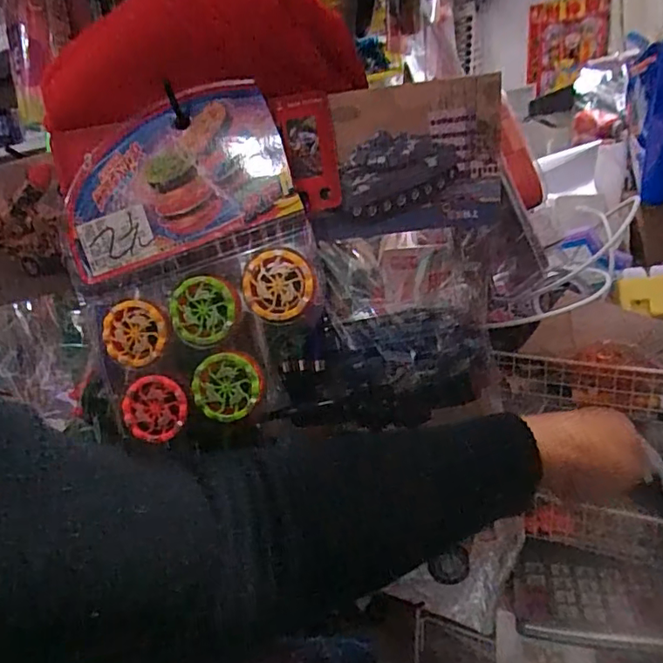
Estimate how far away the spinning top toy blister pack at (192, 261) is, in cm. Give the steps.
Endpoints: (167, 106), (242, 435)
Physical span ≈ 21.7 cm
Span in pixels = √((242 - 167)² + (435 - 106)²) = 337 px
Focal length ≈ 550 px
Depth = focal length · physical span / span in pixels = 550 · 21.7 / 337 = 35.4 cm
